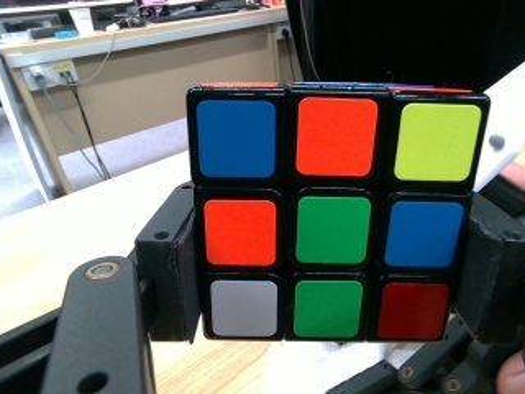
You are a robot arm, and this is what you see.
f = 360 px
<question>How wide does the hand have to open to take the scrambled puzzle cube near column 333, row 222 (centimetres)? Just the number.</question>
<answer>6.4</answer>
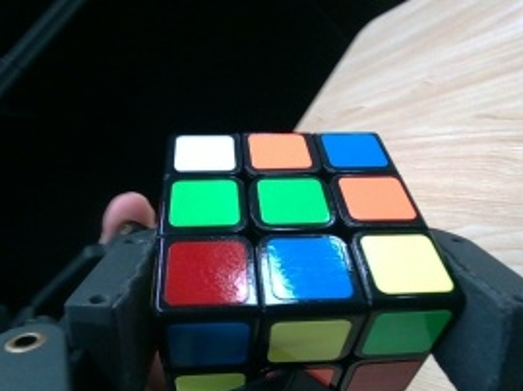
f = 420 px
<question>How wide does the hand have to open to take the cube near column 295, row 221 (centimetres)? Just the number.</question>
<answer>5.4</answer>
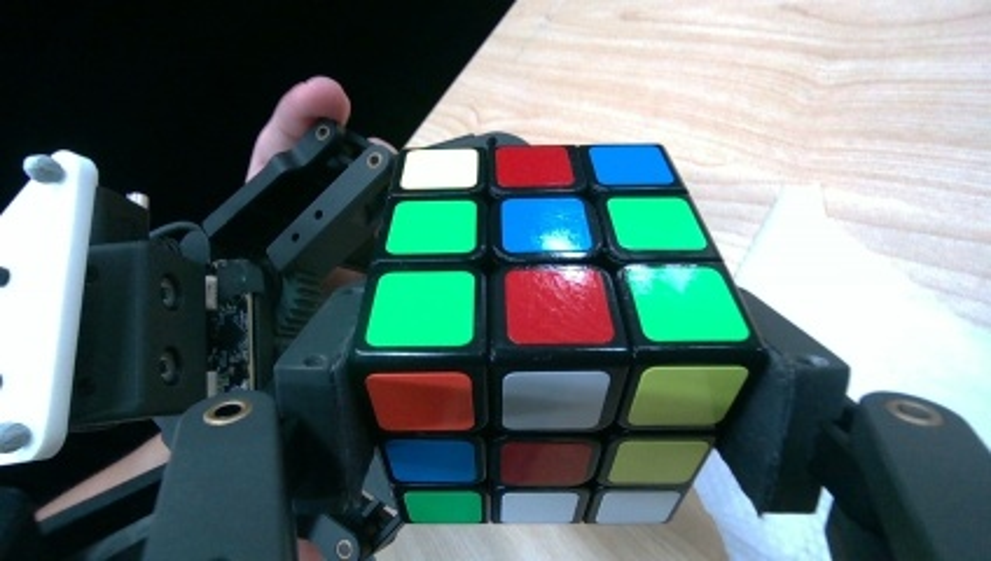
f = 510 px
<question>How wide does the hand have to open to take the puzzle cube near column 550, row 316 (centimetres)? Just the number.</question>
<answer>5.6</answer>
